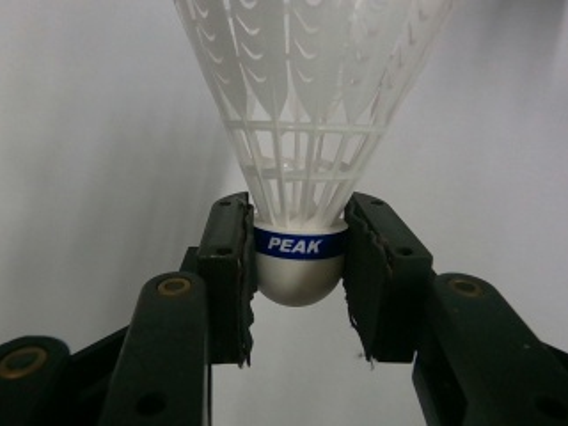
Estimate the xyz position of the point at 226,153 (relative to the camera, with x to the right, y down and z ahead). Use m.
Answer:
(-0.030, -0.031, 0.198)

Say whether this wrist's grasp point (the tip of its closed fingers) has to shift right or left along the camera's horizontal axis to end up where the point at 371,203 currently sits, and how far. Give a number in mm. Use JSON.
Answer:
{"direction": "right", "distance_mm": 19}

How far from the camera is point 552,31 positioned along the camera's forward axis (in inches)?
9.22

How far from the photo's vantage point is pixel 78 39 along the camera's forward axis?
0.190m

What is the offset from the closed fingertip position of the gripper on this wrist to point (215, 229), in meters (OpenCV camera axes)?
(-0.018, -0.004, -0.027)

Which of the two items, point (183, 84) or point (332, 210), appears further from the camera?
point (183, 84)

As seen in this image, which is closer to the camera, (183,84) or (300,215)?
(300,215)

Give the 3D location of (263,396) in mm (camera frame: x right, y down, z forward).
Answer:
(-11, 93, 194)

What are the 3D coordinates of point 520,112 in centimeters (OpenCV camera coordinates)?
(13.5, -5.7, 22.8)

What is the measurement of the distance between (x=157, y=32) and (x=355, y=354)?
0.197 meters

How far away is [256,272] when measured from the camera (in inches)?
3.65

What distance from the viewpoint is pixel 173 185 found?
0.193 metres

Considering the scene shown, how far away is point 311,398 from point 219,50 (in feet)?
0.597

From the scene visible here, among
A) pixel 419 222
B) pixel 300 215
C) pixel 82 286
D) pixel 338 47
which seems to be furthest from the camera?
pixel 419 222

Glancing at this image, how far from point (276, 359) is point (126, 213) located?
0.105 m

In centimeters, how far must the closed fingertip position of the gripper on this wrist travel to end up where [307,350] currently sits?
10.7

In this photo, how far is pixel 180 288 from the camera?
7.2 cm

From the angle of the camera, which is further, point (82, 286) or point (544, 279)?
point (544, 279)

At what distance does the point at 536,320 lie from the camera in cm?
22.3

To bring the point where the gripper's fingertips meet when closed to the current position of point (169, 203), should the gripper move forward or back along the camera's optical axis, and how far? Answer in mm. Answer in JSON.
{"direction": "forward", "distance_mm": 78}

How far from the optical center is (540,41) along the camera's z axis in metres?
0.232

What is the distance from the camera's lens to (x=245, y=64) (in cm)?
6.6

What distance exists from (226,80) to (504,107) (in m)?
0.210

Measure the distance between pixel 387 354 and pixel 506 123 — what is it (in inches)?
7.71

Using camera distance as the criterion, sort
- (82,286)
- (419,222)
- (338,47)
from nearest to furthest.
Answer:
(338,47) → (82,286) → (419,222)

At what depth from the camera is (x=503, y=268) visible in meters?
0.221
